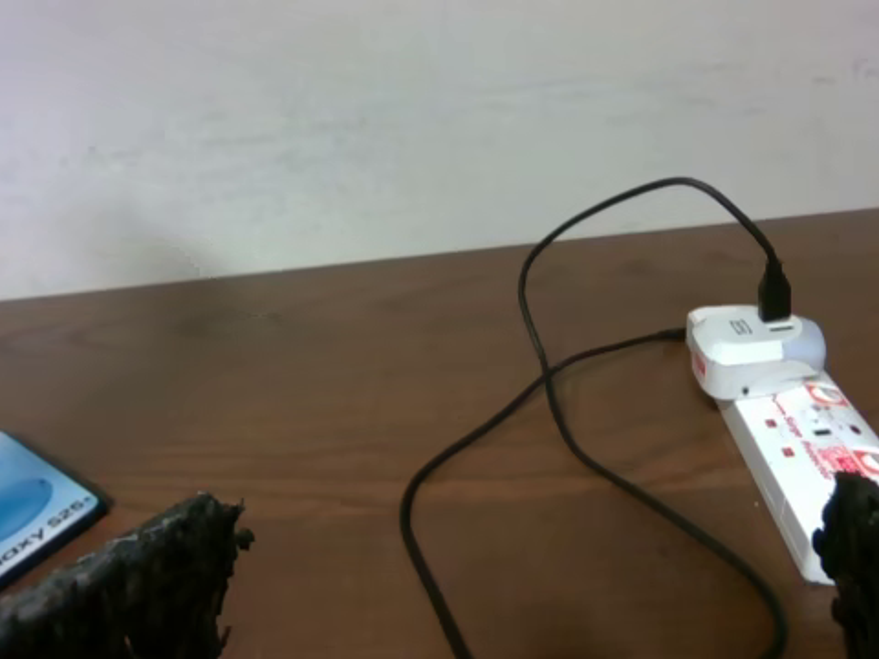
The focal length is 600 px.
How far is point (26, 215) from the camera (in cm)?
59.7
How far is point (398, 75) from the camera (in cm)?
52.9
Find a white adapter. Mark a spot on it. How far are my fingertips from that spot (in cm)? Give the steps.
Where the fingertips would meet: pixel (509, 545), depth: about 9.5 cm
White adapter: pixel (755, 356), depth: about 31.9 cm
Forward = object depth - fingertip depth = 31.9 - 9.5 = 22.4 cm
Right of the fingertips: about 13.2 cm
Down from the fingertips: about -1.9 cm
Total distance = sqrt(forward^2 + right^2 + down^2) = sqrt(22.4^2 + 13.2^2 + (-1.9)^2) = 26.1 cm
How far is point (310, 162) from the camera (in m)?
0.566
